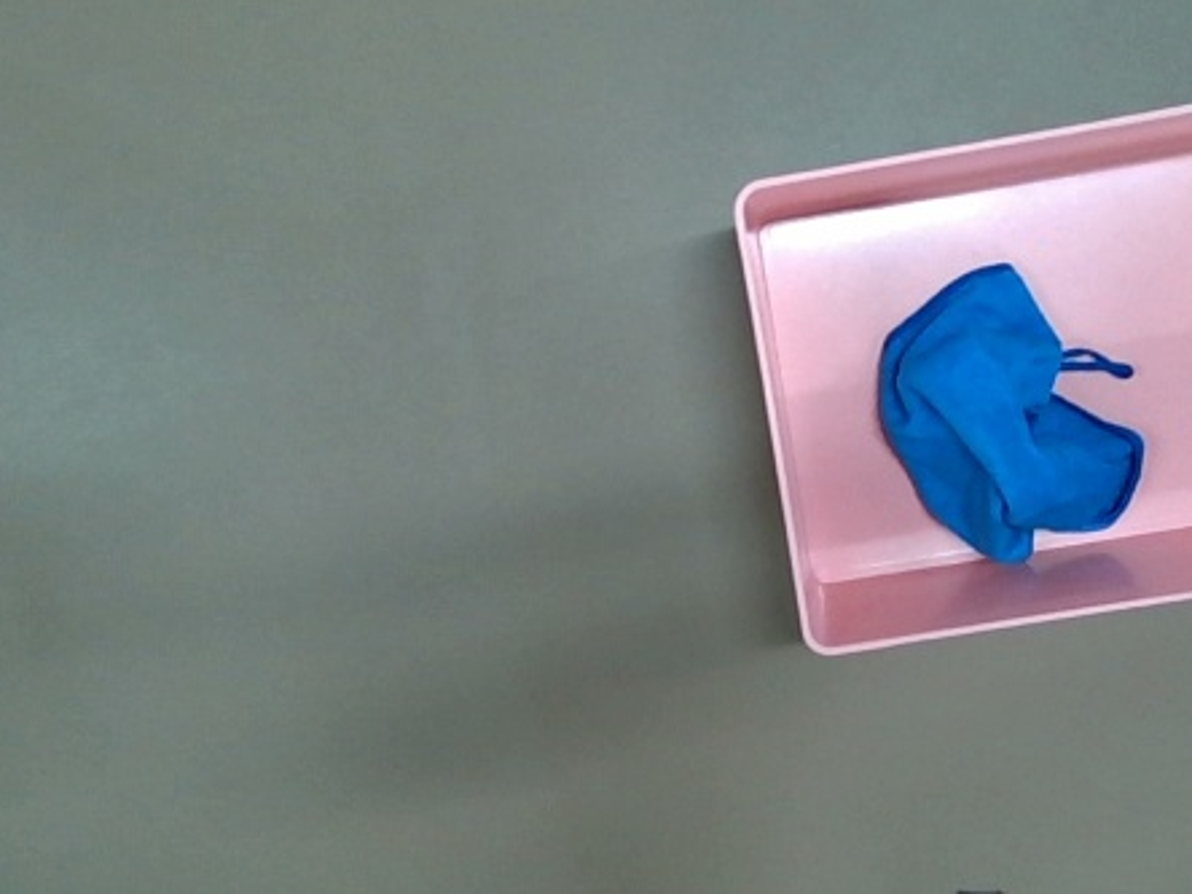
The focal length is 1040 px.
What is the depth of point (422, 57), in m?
0.576
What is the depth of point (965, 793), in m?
0.665
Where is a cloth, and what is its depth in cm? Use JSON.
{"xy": [1008, 463], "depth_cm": 54.6}
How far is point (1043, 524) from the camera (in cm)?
58.7
